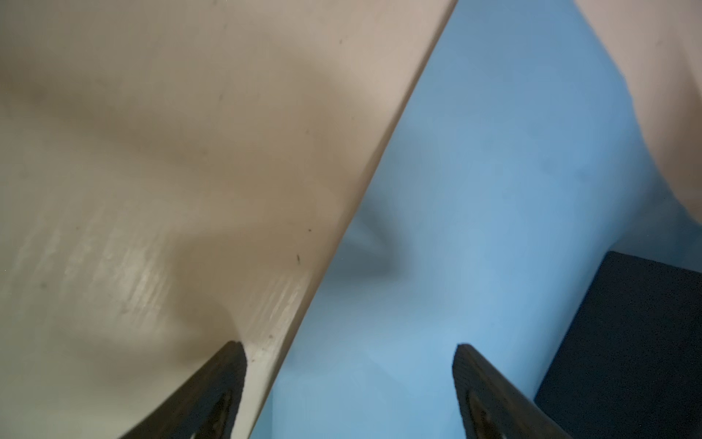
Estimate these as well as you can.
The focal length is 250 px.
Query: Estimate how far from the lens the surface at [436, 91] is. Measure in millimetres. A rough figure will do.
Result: Roughly 112 mm from the viewpoint.
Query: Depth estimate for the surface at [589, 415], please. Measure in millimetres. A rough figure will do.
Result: Somewhere near 162 mm.
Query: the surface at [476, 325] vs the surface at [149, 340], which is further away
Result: Looks like the surface at [476, 325].
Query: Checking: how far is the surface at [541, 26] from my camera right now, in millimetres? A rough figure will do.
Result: Maybe 125 mm.
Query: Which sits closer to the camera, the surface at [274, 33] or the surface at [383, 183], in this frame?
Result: The surface at [274, 33] is the nearer one.
